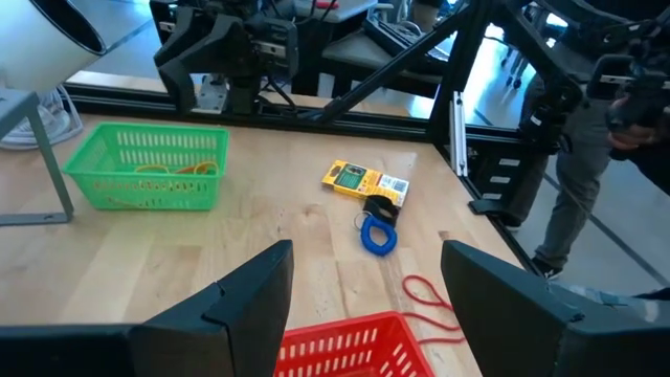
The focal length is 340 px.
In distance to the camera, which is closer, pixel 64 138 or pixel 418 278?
pixel 418 278

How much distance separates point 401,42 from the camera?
2.913ft

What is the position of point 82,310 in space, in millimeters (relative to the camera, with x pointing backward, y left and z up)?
(-275, 210, -97)

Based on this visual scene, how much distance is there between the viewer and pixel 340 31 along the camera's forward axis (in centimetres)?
97.0

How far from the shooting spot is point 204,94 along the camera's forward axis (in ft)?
1.970

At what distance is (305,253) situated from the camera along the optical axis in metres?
0.369

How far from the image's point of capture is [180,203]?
0.381 meters

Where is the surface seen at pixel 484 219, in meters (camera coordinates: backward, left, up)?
(-0.476, -0.206, -0.038)

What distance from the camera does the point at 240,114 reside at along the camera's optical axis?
1.900 ft

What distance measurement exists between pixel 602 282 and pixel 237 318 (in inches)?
81.57

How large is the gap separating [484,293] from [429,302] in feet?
0.913

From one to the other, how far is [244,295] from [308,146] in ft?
1.667

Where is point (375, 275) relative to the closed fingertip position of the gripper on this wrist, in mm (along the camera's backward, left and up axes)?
(-250, -29, -70)

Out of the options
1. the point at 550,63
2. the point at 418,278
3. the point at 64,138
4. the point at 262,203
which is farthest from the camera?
the point at 550,63

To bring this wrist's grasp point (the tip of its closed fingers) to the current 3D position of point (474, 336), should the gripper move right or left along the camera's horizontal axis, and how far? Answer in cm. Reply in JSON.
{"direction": "right", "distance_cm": 2.5}

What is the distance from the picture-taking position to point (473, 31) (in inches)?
21.00

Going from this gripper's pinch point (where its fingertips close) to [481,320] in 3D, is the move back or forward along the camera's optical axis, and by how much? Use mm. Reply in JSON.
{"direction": "back", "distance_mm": 26}

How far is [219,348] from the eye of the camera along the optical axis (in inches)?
2.18

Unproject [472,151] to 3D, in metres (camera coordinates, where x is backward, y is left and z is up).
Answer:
(-0.677, -0.269, 0.082)

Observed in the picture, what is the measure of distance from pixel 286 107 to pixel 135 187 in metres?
0.330

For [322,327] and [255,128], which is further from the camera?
[255,128]

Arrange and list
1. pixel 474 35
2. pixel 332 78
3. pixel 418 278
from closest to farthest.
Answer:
pixel 418 278, pixel 474 35, pixel 332 78

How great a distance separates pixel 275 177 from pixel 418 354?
314mm

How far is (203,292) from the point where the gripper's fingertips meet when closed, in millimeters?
55

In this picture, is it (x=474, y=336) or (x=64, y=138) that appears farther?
(x=64, y=138)

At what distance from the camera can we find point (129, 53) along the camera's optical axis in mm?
3142

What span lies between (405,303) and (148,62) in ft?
11.425
